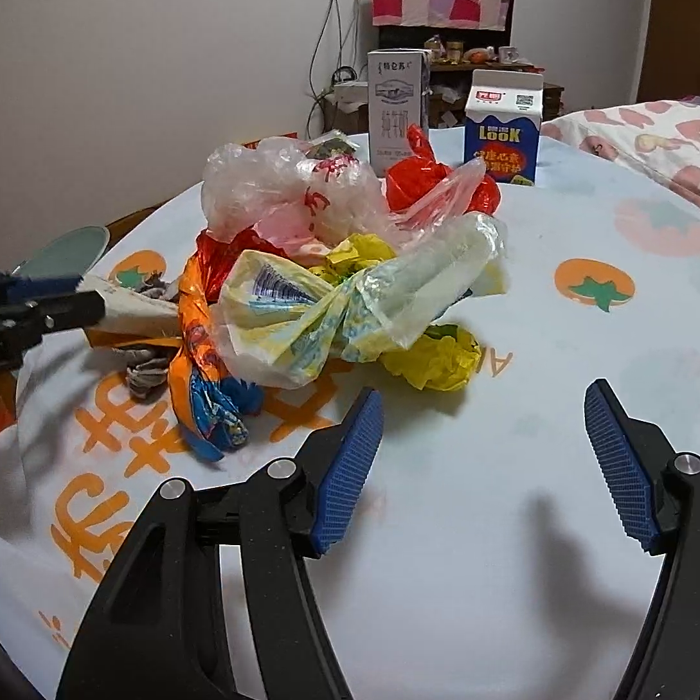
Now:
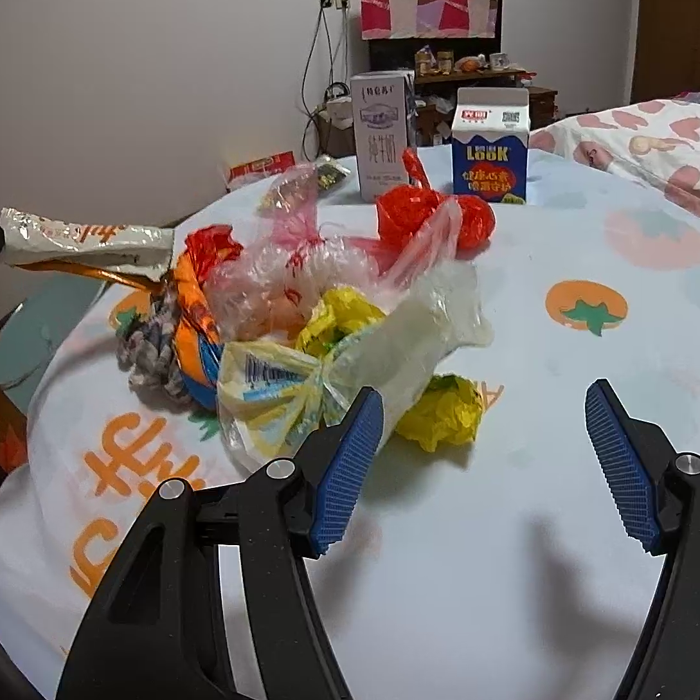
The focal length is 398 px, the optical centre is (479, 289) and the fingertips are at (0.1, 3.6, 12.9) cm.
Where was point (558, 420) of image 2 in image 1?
[563, 392]
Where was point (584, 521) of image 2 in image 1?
[586, 504]
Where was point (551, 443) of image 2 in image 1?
[555, 417]
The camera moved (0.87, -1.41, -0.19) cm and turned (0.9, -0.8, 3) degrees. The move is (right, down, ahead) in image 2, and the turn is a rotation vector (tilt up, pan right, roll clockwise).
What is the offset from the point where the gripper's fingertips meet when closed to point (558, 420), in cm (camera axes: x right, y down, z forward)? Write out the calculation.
Same point in image 1: (563, 392)
Lens distortion: too large to triangulate
Depth ≈ 18.3 cm
Right of the camera ≈ 3.9 cm
Down from the camera ≈ 6.3 cm
From the fingertips = (right, down, depth) - fingertips = (3.9, 6.3, 18.3) - (0.1, 3.6, 12.9) = (3.8, 2.7, 5.4) cm
Is that point where the fingertips would close? no
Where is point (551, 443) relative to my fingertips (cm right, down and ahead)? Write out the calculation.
Same point in image 1: (555, 417)
Lens distortion: too large to triangulate
Depth ≈ 17.2 cm
Right of the camera ≈ 3.4 cm
Down from the camera ≈ 7.1 cm
From the fingertips = (right, down, depth) - fingertips = (3.4, 7.1, 17.2) - (0.1, 3.6, 12.9) = (3.3, 3.5, 4.3) cm
Is that point where the fingertips would close? no
